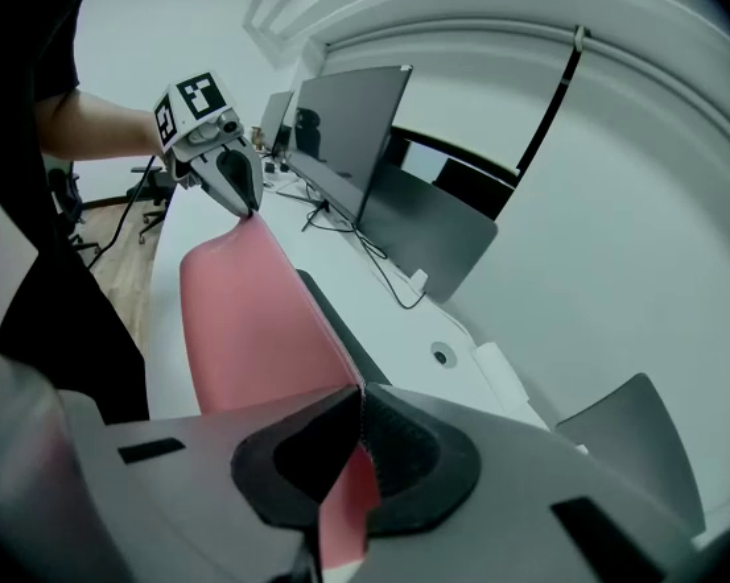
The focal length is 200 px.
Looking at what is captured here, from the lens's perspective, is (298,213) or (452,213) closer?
(452,213)

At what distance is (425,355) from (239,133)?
0.488m

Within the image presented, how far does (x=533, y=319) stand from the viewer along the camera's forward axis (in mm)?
530

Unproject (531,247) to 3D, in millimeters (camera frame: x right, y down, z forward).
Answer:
(521, -136, 510)

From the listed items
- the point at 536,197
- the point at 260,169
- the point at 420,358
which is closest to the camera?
the point at 260,169

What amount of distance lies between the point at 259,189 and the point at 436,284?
43.4 centimetres

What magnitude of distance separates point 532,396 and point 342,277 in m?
0.765

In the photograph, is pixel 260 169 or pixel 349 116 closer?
pixel 260 169

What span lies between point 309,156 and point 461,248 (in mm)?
574

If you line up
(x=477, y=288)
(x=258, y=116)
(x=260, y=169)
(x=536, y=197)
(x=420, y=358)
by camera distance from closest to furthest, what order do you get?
(x=260, y=169) → (x=420, y=358) → (x=536, y=197) → (x=477, y=288) → (x=258, y=116)

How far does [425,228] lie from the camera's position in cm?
48.0

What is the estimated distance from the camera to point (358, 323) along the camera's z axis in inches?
15.29

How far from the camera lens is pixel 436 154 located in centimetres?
68.5

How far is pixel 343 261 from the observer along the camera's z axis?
1.730 feet

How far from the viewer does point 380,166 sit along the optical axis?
21.16 inches

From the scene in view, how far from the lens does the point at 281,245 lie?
0.488 meters

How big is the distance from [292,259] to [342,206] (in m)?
0.191

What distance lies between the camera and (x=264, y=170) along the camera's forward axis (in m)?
0.805

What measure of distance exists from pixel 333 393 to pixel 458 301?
74.5 cm

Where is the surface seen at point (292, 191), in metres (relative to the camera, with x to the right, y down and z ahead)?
(-0.315, -0.432, 0.778)

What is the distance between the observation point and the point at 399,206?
20.65 inches

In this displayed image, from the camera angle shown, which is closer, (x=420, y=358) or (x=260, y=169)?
(x=260, y=169)

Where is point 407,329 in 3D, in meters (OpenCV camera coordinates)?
(0.091, 0.081, 0.420)
